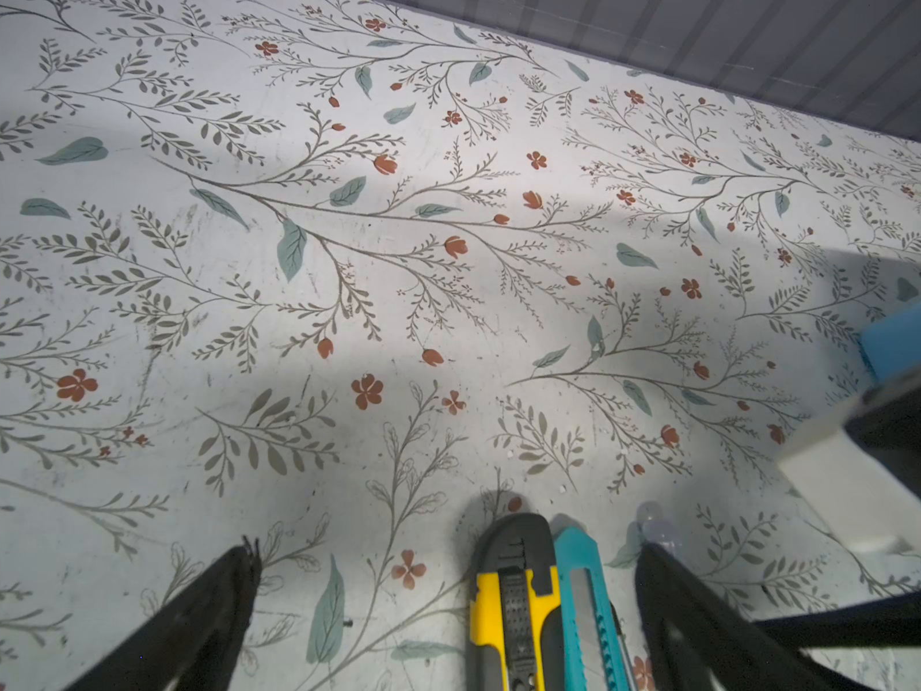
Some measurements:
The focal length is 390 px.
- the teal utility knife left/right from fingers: 2.7 inches right
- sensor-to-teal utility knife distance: 6.9 inches
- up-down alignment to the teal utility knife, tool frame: 4.2 inches down
